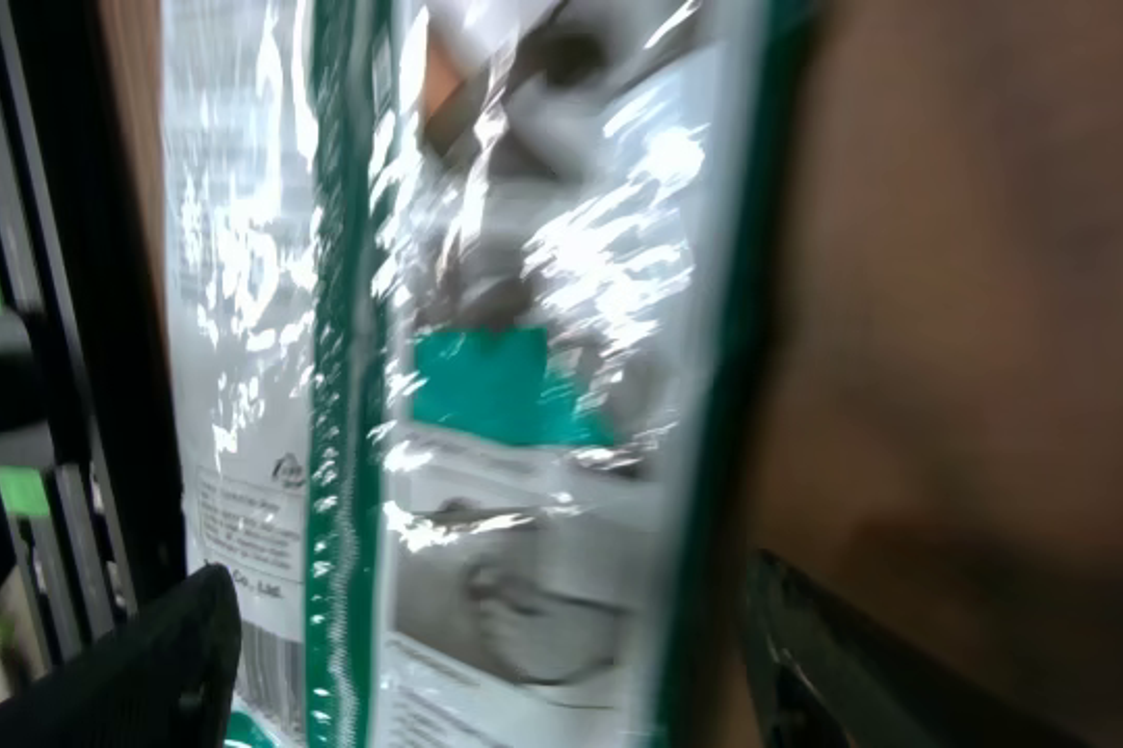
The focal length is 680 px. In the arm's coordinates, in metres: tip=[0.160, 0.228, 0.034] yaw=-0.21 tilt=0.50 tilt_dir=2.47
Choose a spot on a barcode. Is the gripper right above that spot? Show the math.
Barcode: pixel (269, 684)
Where the gripper would land: (575, 501)
Gap right in the picture ≈ -0.090 m
Gap up in the picture ≈ -0.075 m
Picture right, in the arm's axes = (cos(yaw), sin(yaw)) = (cos(-0.21), sin(-0.21)) = (0.978, -0.208)
Picture up, in the arm's axes = (-sin(yaw), cos(yaw)) = (0.208, 0.978)
Move = gap right × picture right + gap up × picture up = -0.090 × (0.978, -0.208) + (-0.075) × (0.208, 0.978) = (-0.104, -0.055) m
Goal = tip + move = (0.160, 0.228) + (-0.104, -0.055) = (0.056, 0.173) m
Length of the move = √((-0.104)² + (-0.055)²) = 0.118 m
Lined up (within 0.02 m)? 0.118 ≥ 0.02, so no
